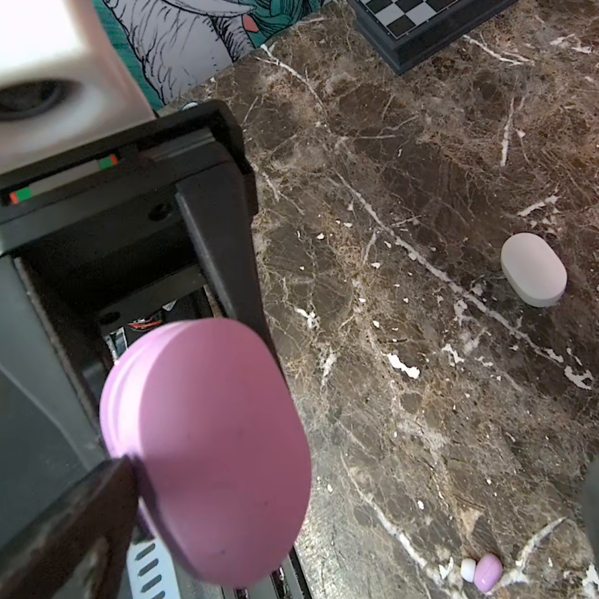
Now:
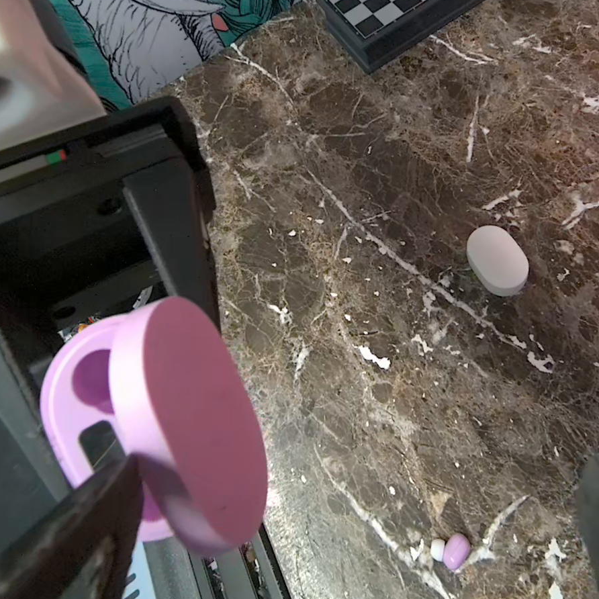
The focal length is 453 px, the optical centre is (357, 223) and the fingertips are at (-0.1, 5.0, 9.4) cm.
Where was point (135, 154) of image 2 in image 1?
[185, 159]
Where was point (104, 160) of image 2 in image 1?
[155, 165]
